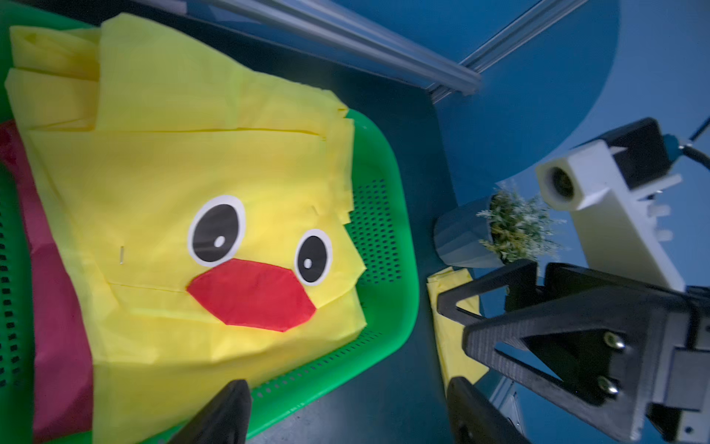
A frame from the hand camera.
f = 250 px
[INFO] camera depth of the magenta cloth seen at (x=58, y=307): 0.169m
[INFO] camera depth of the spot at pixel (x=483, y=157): 0.605m
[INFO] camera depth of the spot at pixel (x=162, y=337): 0.189m
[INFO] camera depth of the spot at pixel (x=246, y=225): 0.228m
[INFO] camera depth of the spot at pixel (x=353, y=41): 0.355m
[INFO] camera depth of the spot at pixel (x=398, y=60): 0.411m
